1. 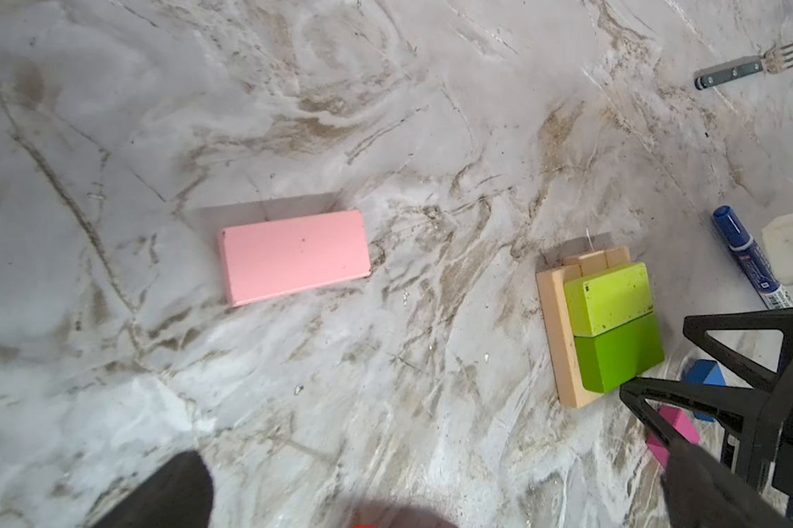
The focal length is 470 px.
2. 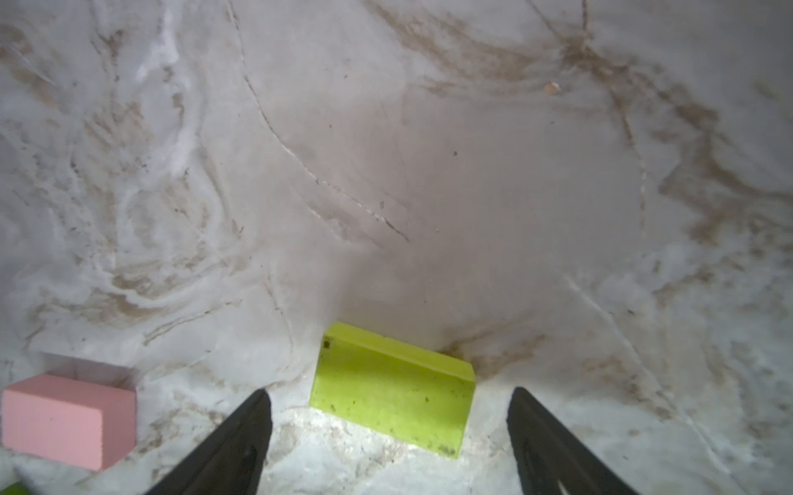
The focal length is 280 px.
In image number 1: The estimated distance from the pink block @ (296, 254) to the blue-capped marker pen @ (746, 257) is 0.381m.
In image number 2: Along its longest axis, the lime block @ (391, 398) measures 0.060m.
